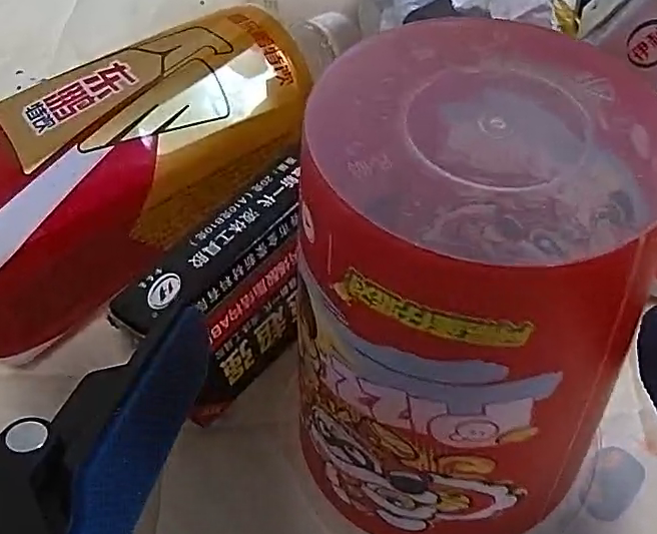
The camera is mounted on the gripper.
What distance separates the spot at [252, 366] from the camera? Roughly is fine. 180 mm
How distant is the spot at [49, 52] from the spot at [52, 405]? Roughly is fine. 192 mm
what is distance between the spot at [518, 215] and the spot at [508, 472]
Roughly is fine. 56 mm
